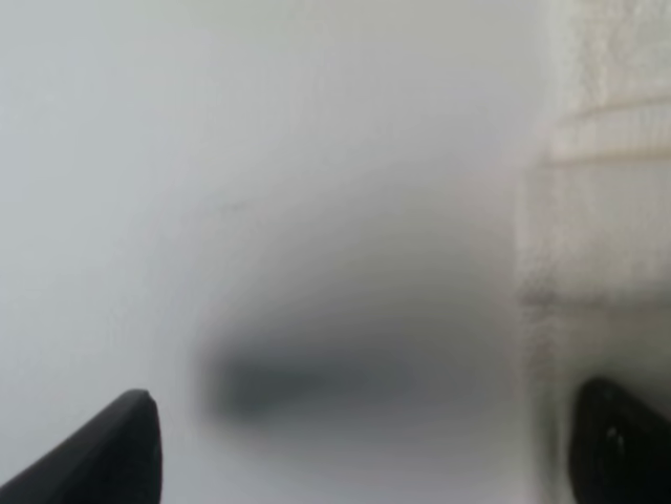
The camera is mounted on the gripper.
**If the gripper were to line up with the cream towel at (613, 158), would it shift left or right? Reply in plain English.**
Right, judging by the image.

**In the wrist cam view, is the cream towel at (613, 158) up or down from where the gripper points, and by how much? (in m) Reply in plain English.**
Approximately 0.049 m up.

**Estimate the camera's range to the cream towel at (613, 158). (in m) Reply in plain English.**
Approximately 0.109 m.

